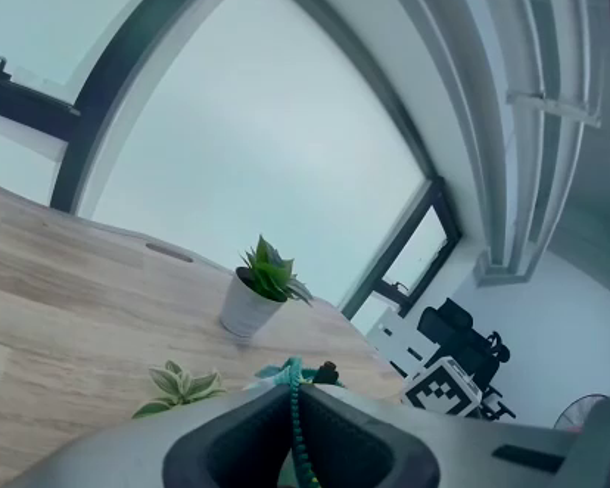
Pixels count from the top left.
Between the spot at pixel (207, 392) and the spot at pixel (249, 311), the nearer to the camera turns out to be the spot at pixel (207, 392).
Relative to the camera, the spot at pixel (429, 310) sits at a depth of 1553 mm.
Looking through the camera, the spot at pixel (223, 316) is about 363 mm away.
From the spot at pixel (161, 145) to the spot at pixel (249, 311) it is 717 mm.
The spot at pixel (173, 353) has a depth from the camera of 239 mm.
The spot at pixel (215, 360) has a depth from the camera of 275 mm.
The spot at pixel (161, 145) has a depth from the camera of 687 mm.
